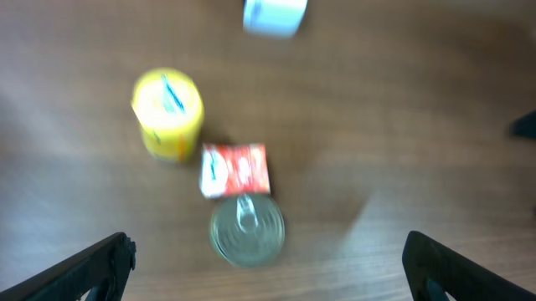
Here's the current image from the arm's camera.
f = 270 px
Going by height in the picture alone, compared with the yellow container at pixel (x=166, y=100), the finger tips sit lower.
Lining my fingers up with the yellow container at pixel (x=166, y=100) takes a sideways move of 8.4 centimeters left.
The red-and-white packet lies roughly 19.9 centimeters from the fingertips.
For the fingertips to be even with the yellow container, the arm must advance 14.8 centimeters.
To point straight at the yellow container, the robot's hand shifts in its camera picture up.
